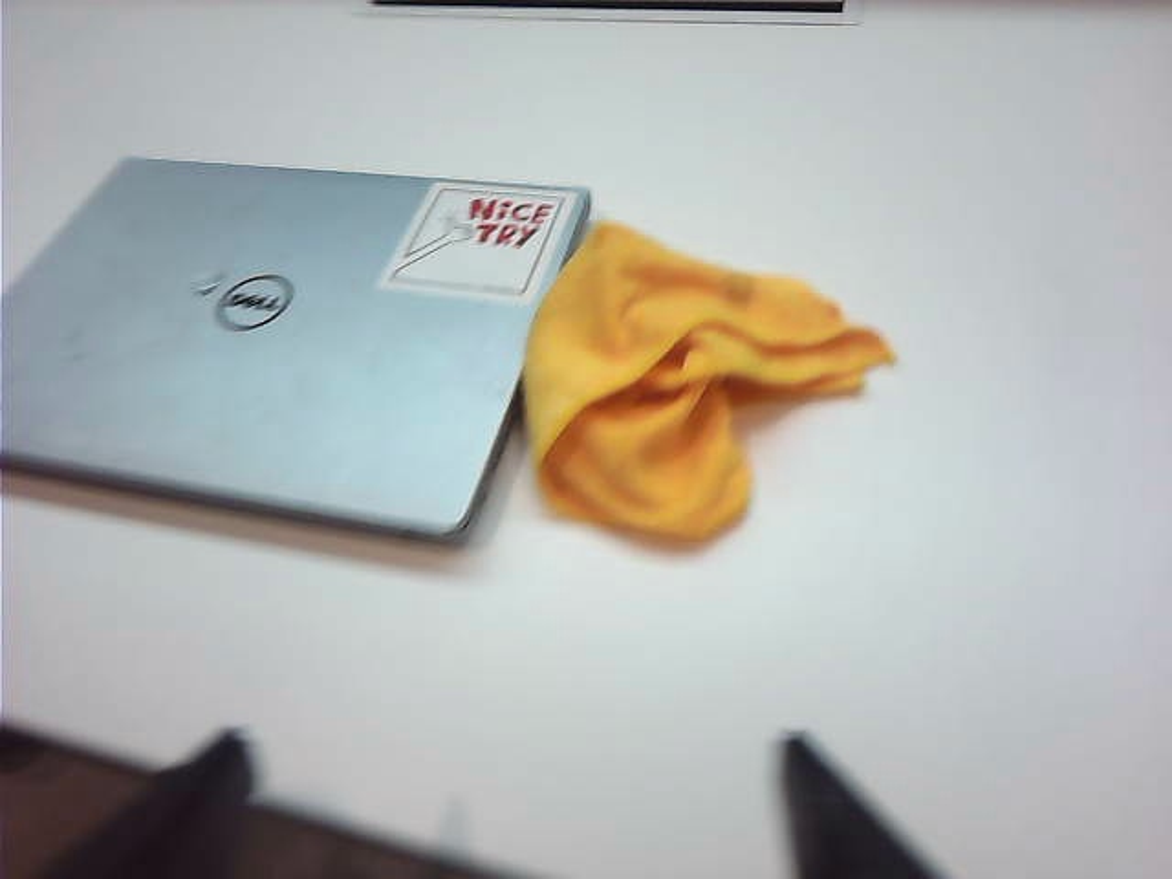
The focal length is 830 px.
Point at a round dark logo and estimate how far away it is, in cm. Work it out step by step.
Position in the image: (259, 301)
Edge pixels: (219, 316), (292, 287)
Apparent size = √((292 − 219)² + (316 − 287)²) = 79 px
Real size ≈ 4.1 cm
Depth = focal length × real size / apparent size = 830 × 4.1 / 79 = 43.1 cm
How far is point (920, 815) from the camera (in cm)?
29.5
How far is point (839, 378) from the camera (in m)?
0.401
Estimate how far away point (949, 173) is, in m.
0.481
